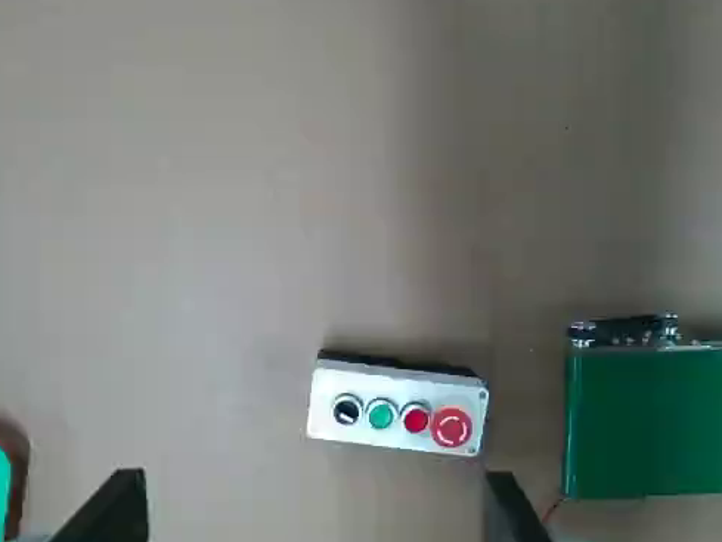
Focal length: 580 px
Please tell me the depth of pixel column 71, row 341 as seen from the camera.
Answer: 0.598 metres.
the depth at pixel column 179, row 282?
Answer: 0.593 metres.
Quick one: depth of pixel column 58, row 241?
Answer: 0.583 metres.
Estimate the distance from the camera to pixel column 124, row 423.
Answer: 0.612 metres.
Not the pixel distance, the real one: how far is pixel column 721, row 448 from pixel column 312, row 482?
Answer: 0.420 metres.
For this image, determine the depth of pixel column 544, row 387.
Answer: 0.619 metres.
Pixel column 721, row 448 is how far from the camera?
Answer: 0.563 metres.
